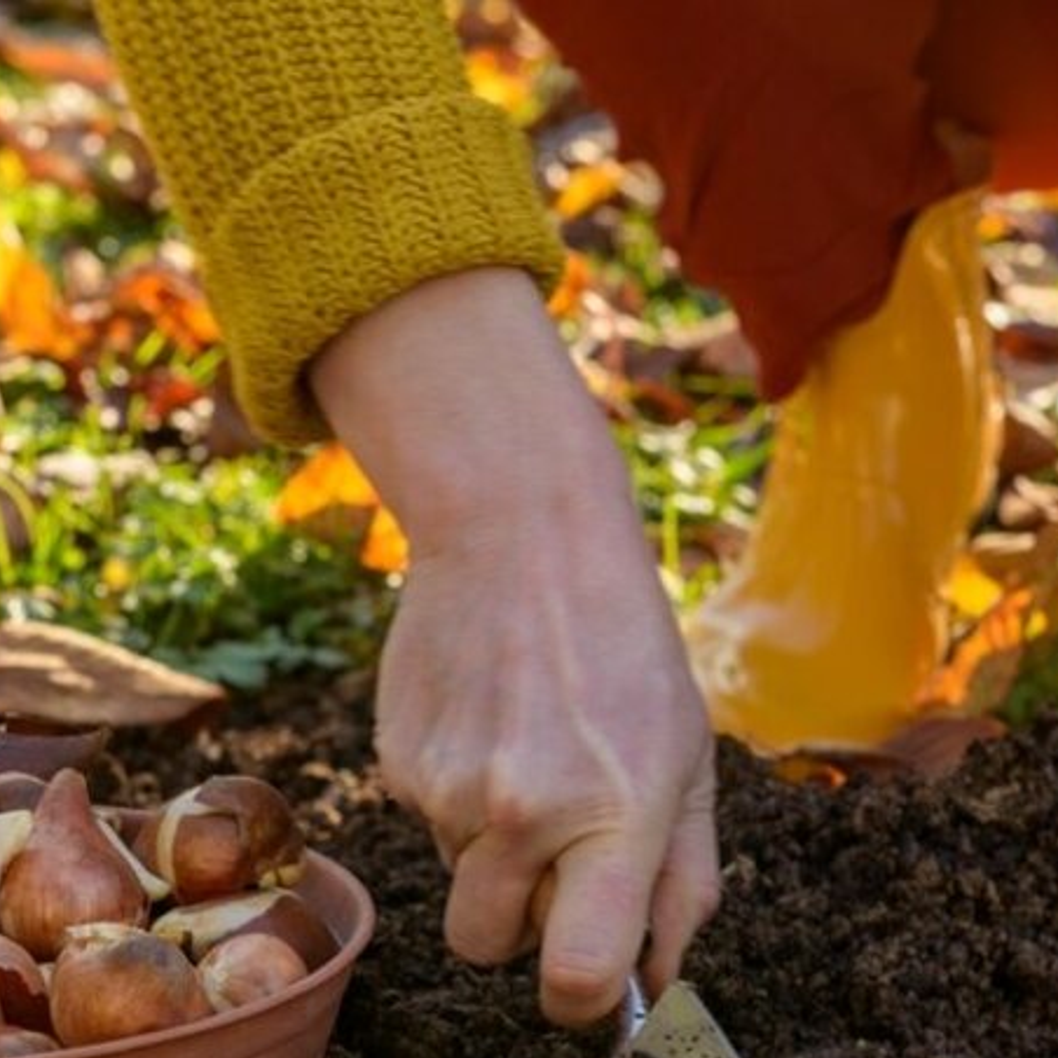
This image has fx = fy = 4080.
Operator: distance the brown dry leaf located at (57, 679) and the yellow rubber boot located at (860, 513)
Options: 0.31 m | 0.67 m
Robot: 0.31 m
Operator: distance pixel (104, 516) and pixel (345, 62)
Options: 0.50 m | 0.72 m | 0.35 m | 0.24 m
Robot: 0.50 m
Operator: distance pixel (244, 518) and pixel (471, 633)
Options: 0.54 m | 0.32 m
Robot: 0.54 m
Operator: What distance is the brown dry leaf located at (57, 679) from the camera at?
Options: 0.62 m | 1.37 m | 0.92 m | 2.02 m
Robot: 1.37 m
Operator: Distance from camera to the yellow rubber boot located at (860, 513) minus distance to pixel (345, 62): what is it?
Options: 0.77 m | 0.36 m
Robot: 0.36 m
Operator: What distance is pixel (244, 518) from the camera at?
Options: 15.36 m | 3.40 m | 1.60 m | 7.22 m
Robot: 1.60 m
Operator: Along the viewing direction, how far away is pixel (104, 516)?
Options: 0.81 m | 1.14 m | 1.60 m
Robot: 1.60 m
